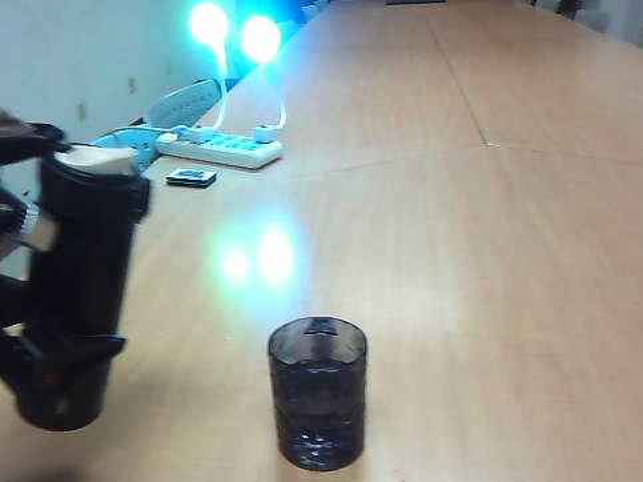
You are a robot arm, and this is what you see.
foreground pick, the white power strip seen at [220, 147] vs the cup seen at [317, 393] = the cup
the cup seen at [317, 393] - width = 2.8 inches
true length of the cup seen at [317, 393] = 4.8 inches
